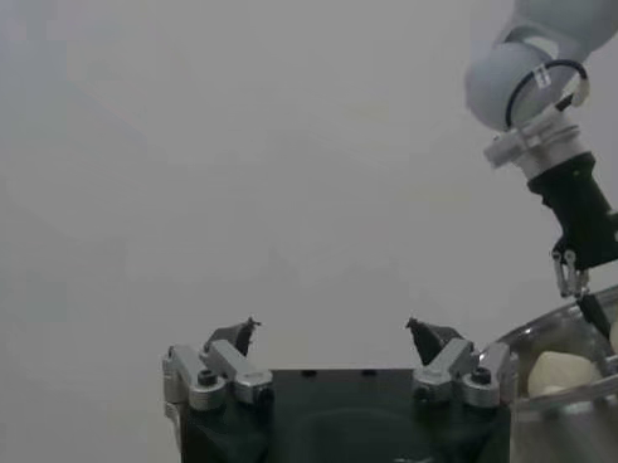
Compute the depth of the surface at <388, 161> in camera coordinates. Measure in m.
0.786 m

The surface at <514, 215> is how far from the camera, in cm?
79.0 cm

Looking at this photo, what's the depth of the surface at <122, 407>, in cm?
65.3 cm

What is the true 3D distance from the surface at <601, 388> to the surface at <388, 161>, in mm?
575 mm

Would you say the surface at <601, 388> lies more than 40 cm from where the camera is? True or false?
False

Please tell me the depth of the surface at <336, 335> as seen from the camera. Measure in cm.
70.1 cm

